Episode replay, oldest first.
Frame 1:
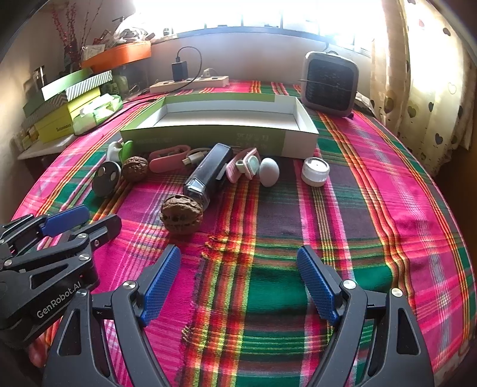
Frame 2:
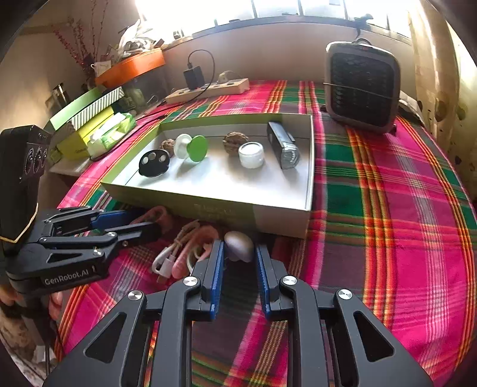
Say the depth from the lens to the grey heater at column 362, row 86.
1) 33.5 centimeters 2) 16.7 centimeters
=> 2) 16.7 centimeters
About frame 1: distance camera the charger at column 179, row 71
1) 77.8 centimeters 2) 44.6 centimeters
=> 2) 44.6 centimeters
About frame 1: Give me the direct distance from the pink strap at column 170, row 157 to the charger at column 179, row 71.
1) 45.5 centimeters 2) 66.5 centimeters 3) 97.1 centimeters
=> 1) 45.5 centimeters
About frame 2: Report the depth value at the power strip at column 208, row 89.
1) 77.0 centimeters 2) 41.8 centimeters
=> 2) 41.8 centimeters
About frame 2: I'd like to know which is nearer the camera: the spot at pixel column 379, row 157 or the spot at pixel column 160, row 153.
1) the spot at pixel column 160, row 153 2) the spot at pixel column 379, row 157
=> 2) the spot at pixel column 379, row 157
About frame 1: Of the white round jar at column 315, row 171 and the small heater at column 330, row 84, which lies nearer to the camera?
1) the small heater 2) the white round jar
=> 2) the white round jar
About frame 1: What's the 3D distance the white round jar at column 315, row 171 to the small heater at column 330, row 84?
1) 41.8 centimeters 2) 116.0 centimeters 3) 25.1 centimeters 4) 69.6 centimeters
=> 3) 25.1 centimeters
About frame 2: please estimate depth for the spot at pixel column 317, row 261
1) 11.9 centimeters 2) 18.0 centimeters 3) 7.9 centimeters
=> 1) 11.9 centimeters
